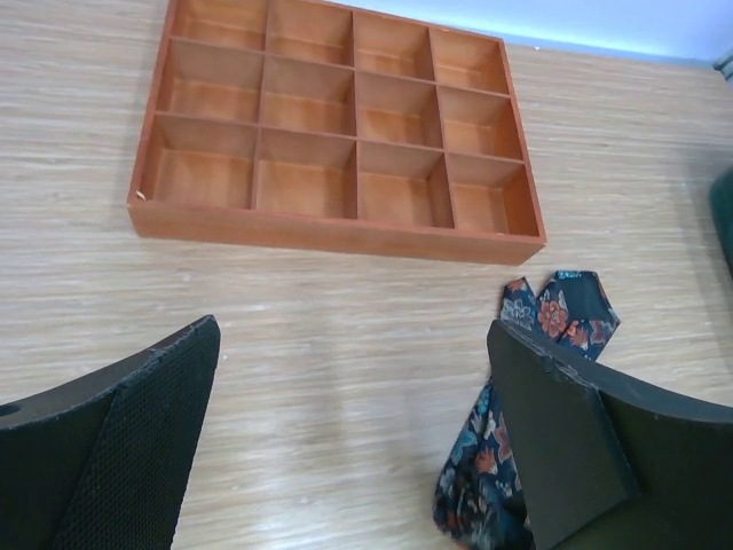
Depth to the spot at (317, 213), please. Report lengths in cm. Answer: about 40.2cm
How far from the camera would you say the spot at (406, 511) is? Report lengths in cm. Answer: about 32.5cm
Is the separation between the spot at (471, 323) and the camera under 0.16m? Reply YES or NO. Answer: NO
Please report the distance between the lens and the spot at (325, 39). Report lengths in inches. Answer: about 18.8in
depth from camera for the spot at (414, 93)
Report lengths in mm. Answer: about 448mm
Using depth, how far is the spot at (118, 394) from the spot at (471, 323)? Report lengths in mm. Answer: about 345mm
